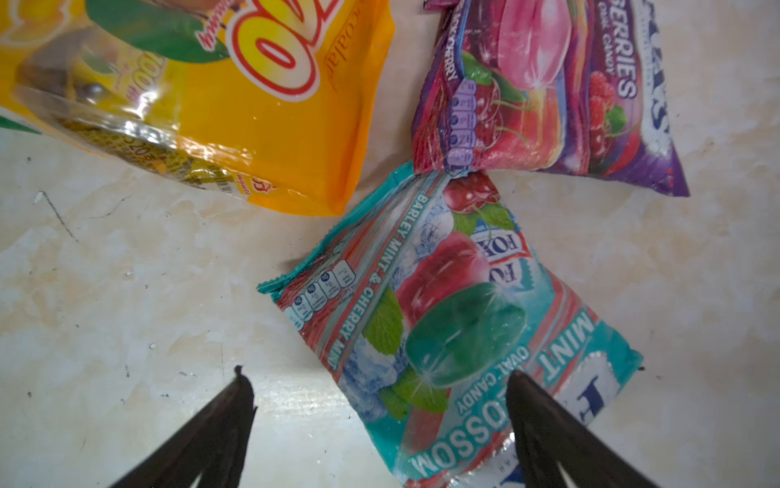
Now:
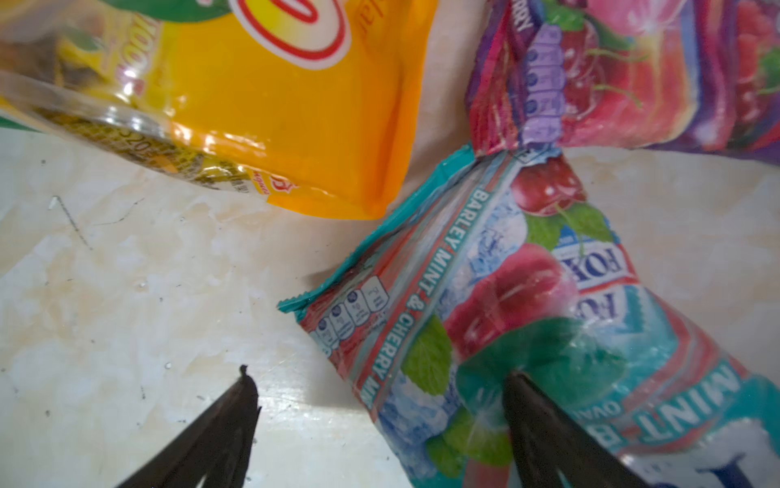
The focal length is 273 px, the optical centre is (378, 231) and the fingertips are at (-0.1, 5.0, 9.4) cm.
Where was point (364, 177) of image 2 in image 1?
[329, 182]
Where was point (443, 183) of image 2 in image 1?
[395, 187]
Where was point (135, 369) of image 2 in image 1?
[120, 350]
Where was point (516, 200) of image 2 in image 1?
[446, 202]
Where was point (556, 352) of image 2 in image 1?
[481, 312]
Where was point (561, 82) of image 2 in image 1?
[473, 123]
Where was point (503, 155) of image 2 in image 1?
[436, 171]
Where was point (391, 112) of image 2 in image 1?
[351, 134]
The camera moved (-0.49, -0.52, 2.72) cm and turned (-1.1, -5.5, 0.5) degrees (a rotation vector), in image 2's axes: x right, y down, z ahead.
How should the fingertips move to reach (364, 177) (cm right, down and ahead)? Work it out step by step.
In image 1: (329, 182)
Lens distortion: small
With the camera's turn undone = (329, 182) rotated by (1.1, 5.5, -0.5) degrees = (355, 178)
Shift in x = 355 - 364 = -9 px, too small to triangulate
Depth ≈ 8.0 cm
Right of the camera = (x - centre x) × depth / focal length = (364 - 378) × 8.0 / 273 = -0.4 cm
Down from the camera = (y - centre y) × depth / focal length = (177 - 231) × 8.0 / 273 = -1.6 cm
From the fingertips = (right, down, depth) - fingertips = (-0.4, -1.6, 8.0) - (-0.1, 5.0, 9.4) = (-0.3, -6.6, -1.4) cm
If I closed now, would that point be between the fingertips? no
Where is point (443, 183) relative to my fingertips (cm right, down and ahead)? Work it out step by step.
In image 1: (395, 187)
Lens distortion: small
With the camera's turn undone = (395, 187) rotated by (1.1, 5.5, -0.5) degrees = (421, 181)
Shift in x = 421 - 443 = -22 px
Pixels from centre = 421 - 378 = 43 px
Depth = (focal length × move right - pixels from centre × move ahead) / shift = (273 × (-0.49) - 43 × 2.72) / (-22) = (-133.77 - 116.96) / (-22) = -250.73 / (-22) = 11.4 cm
Right of the camera = (x - centre x) × depth / focal length = (443 - 378) × 11.4 / 273 = 2.7 cm
Down from the camera = (y - centre y) × depth / focal length = (183 - 231) × 11.4 / 273 = -2.0 cm
From the fingertips = (right, down, depth) - fingertips = (2.7, -2.0, 11.4) - (-0.1, 5.0, 9.4) = (2.8, -7.0, 2.0) cm
If I closed now, would that point be between the fingertips? no
